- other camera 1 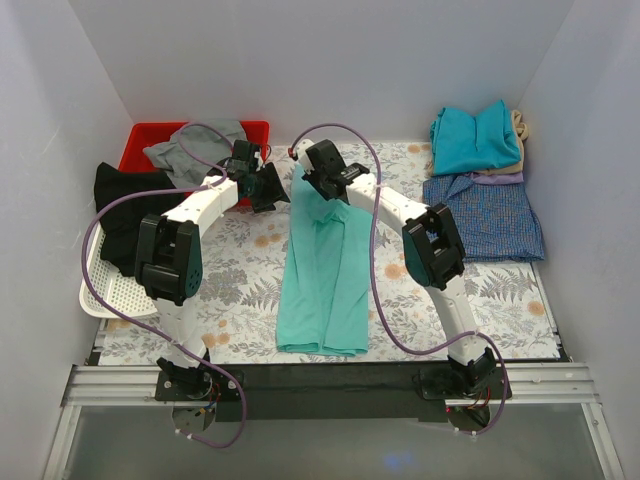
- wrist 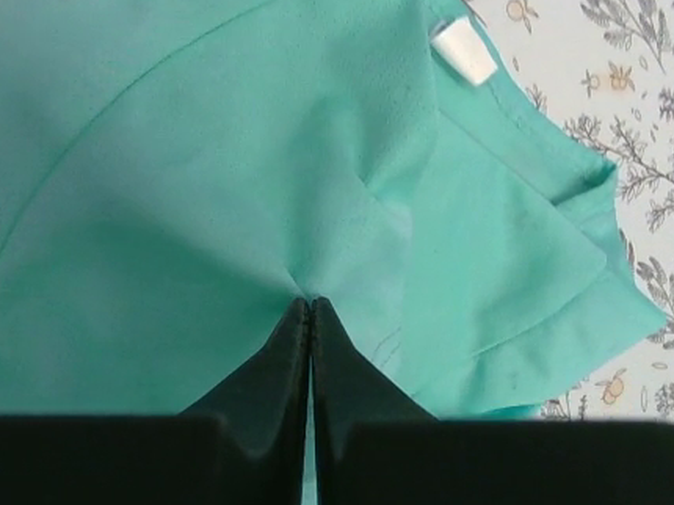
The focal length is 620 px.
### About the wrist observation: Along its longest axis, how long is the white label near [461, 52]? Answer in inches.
1.1 in

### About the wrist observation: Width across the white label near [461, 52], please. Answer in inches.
0.7 in

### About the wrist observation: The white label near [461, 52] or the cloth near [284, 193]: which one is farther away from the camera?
The white label

